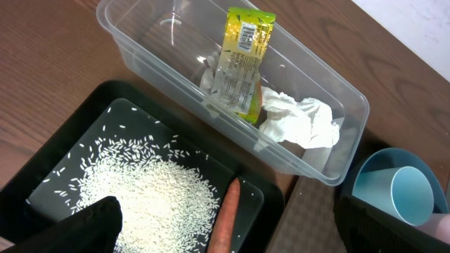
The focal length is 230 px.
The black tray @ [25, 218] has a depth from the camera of 24.2 centimeters.
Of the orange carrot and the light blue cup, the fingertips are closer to the orange carrot.
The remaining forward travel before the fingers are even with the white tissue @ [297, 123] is 20.6 centimeters.
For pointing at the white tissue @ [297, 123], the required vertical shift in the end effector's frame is down.
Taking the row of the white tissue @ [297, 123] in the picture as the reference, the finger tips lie below it.
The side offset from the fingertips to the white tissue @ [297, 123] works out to 9.5 centimeters right.
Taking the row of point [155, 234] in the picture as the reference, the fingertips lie above it.
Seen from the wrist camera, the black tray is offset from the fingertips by 21.5 centimeters left.
